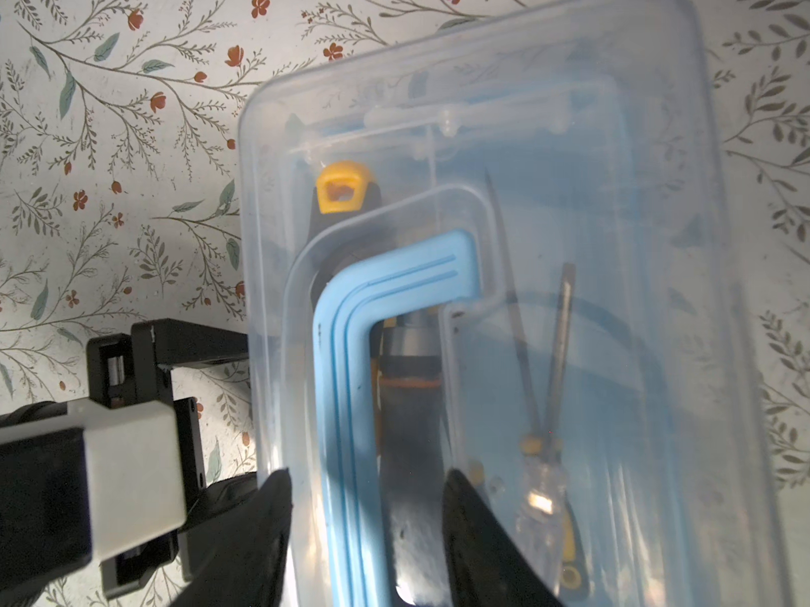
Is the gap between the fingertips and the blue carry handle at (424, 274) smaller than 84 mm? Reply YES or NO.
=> YES
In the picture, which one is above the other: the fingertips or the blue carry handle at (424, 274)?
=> the blue carry handle at (424, 274)
